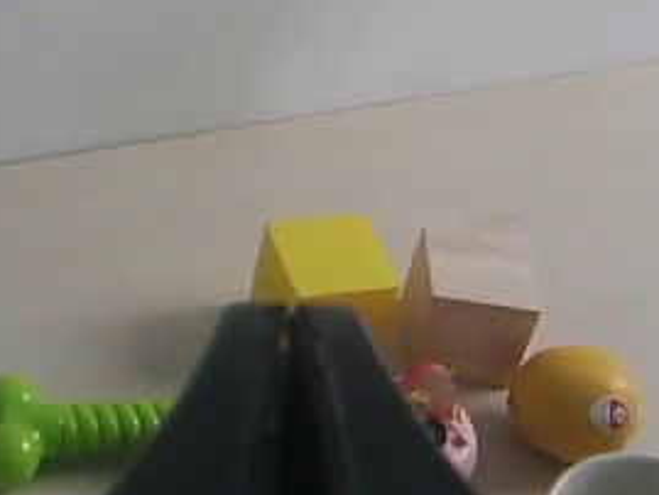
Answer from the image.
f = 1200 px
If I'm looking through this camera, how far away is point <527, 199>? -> about 82.4 cm
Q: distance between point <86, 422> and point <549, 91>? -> about 49.8 cm
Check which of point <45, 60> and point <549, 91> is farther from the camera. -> point <549, 91>
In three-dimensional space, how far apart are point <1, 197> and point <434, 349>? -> about 27.3 cm
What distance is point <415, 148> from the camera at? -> about 84.3 cm
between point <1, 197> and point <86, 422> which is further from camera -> point <1, 197>
